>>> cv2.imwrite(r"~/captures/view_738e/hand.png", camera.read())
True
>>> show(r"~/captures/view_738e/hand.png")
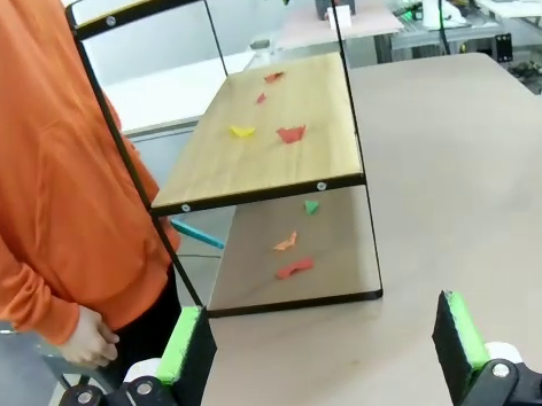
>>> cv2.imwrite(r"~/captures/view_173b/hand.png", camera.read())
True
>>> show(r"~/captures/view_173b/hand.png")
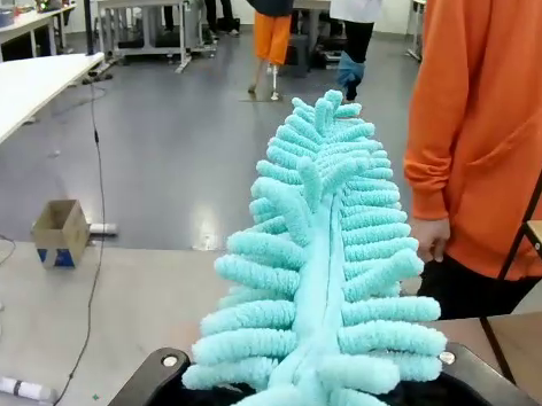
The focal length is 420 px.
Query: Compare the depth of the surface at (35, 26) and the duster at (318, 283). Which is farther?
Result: Looks like the surface at (35, 26).
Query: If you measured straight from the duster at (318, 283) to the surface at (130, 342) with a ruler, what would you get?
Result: Close to 1.531 m.
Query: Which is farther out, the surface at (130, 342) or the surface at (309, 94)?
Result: The surface at (309, 94) is farther.
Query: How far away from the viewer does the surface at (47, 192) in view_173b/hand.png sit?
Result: Somewhere near 2.289 m.
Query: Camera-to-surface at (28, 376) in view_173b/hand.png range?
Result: Maybe 1.277 m.
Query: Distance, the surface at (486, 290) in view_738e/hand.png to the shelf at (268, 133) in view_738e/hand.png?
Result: Just about 0.295 m.
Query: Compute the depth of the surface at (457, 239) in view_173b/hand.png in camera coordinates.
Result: Looks like 0.711 m.
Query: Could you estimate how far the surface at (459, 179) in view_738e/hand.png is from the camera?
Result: The depth is 0.567 m.
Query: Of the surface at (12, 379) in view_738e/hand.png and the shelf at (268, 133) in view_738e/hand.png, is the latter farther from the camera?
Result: No
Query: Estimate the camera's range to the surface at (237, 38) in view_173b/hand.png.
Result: It's roughly 5.136 m from the lens.
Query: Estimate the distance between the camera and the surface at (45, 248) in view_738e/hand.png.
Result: Somewhere near 0.531 m.
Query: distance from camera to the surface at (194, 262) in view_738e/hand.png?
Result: The camera is 1.898 m from the surface at (194, 262) in view_738e/hand.png.
